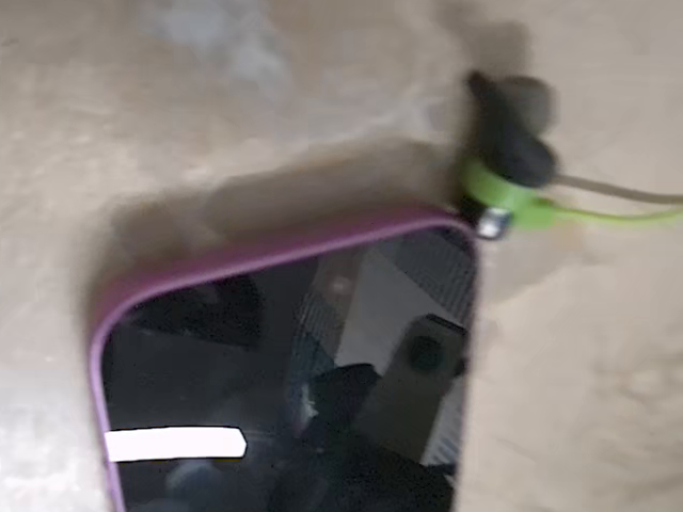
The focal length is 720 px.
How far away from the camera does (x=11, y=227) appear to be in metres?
0.100

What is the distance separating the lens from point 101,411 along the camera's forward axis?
11.1 centimetres

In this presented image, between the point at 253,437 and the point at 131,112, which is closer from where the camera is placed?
the point at 131,112

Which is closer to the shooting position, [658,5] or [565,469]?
[658,5]

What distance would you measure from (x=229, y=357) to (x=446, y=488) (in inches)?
2.53

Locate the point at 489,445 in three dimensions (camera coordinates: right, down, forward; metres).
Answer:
(0.032, 0.041, 0.166)

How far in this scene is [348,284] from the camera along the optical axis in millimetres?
124

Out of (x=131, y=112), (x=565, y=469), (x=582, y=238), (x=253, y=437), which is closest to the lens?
(x=131, y=112)

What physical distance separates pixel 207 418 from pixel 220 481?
0.014 meters

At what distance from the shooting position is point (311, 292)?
121 millimetres

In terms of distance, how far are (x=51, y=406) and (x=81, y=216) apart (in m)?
0.032

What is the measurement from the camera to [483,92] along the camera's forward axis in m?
0.129

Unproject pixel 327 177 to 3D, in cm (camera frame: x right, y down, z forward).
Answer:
(-0.4, -1.2, 12.2)

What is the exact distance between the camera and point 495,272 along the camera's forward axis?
147 mm

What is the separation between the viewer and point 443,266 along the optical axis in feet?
0.431

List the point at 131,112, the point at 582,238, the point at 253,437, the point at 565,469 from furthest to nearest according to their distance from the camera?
the point at 565,469
the point at 582,238
the point at 253,437
the point at 131,112

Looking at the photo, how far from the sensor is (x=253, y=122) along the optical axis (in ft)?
0.368

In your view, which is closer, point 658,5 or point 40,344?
point 40,344

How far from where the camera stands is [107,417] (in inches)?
4.39

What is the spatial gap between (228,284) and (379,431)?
4.6cm

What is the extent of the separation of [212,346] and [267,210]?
23 mm

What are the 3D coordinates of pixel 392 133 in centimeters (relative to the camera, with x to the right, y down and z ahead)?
(0.7, -1.9, 12.5)

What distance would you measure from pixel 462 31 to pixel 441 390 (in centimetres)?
6.2
